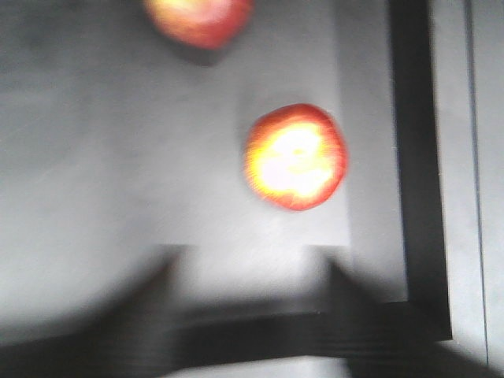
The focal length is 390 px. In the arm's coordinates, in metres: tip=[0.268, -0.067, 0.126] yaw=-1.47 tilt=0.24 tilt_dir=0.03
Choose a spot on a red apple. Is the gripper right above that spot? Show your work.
Red apple: at (296, 157)
Spot straight below the gripper: (247, 186)
Error right in the picture ≈ 0.031 m
Error up in the picture ≈ 0.031 m
Picture right, in the arm's axes = (cos(yaw), sin(yaw)) = (cos(-1.47), sin(-1.47)) = (0.101, -0.995)
Picture up, in the arm's axes = (-sin(yaw), cos(yaw)) = (0.995, 0.101)
Move = error right · picture right + error up · picture up = 0.031 · (0.101, -0.995) + 0.031 · (0.995, 0.101) = (0.034, -0.028) m
Goal = tip + move = (0.268, -0.067) + (0.034, -0.028) = (0.302, -0.095) m
Distance to move = √(0.034² + (-0.028)²) = 0.044 m
Lined up (within 0.02 m)? 0.044 ≥ 0.02, so no
